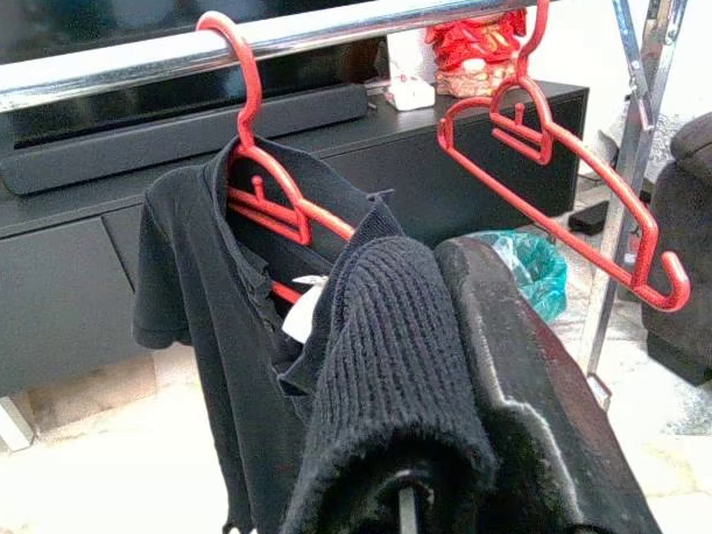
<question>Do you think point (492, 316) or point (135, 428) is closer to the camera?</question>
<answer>point (492, 316)</answer>
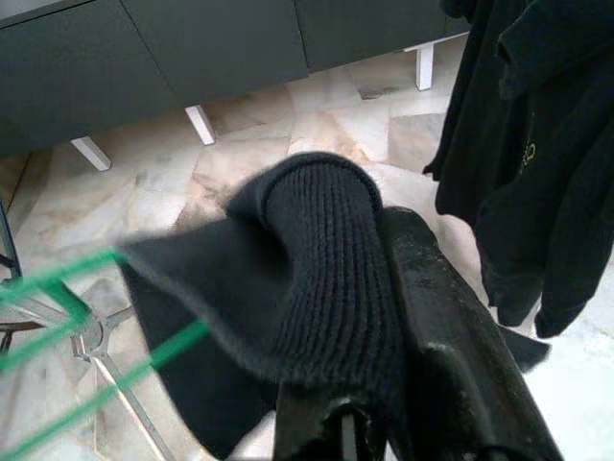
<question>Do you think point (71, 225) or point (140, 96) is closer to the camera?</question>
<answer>point (140, 96)</answer>
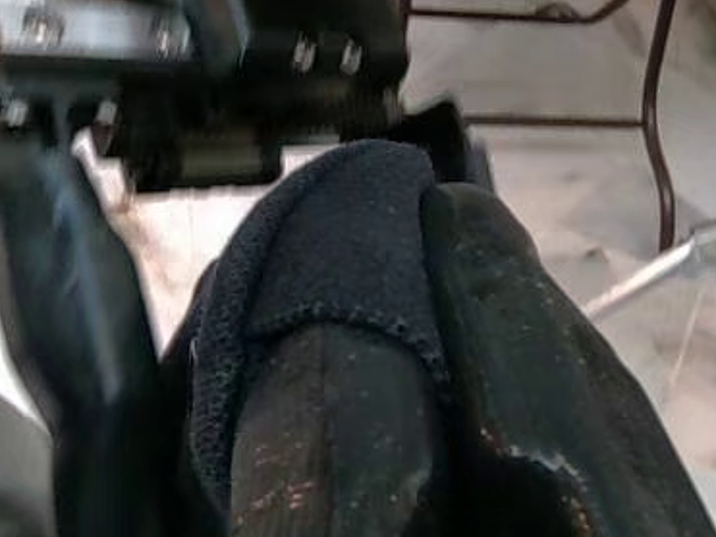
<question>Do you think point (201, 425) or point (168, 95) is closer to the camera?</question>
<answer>point (201, 425)</answer>
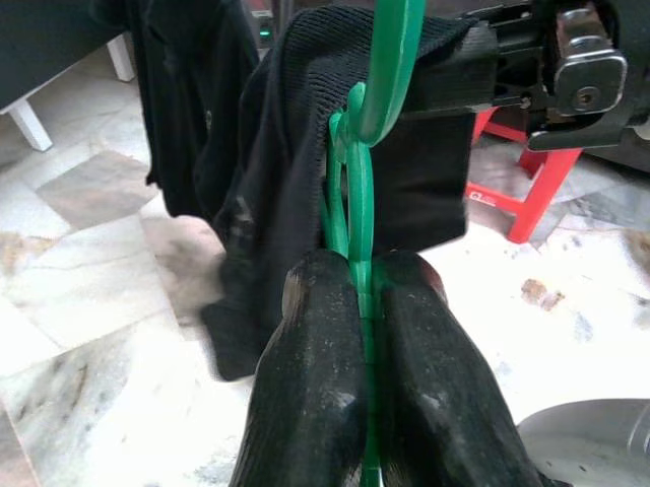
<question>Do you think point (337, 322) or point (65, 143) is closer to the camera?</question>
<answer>point (337, 322)</answer>
